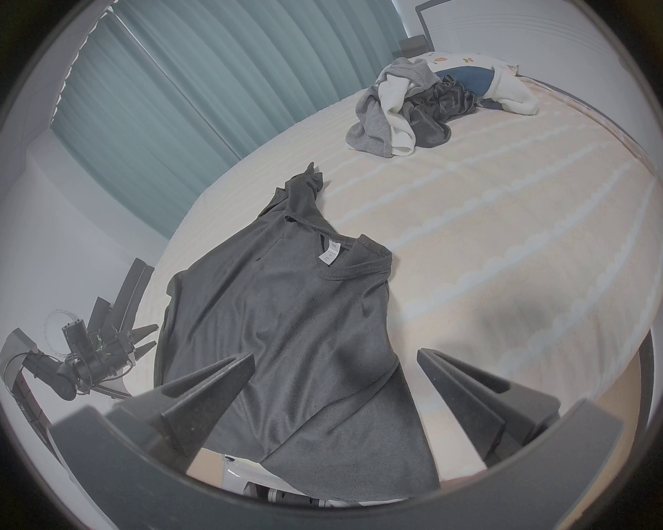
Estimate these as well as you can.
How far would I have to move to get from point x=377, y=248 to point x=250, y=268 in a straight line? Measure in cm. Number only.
21
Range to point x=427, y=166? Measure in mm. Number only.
232
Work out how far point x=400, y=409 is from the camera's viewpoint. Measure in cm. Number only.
11
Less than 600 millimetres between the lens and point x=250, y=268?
Yes
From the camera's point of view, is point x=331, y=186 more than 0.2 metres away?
Yes
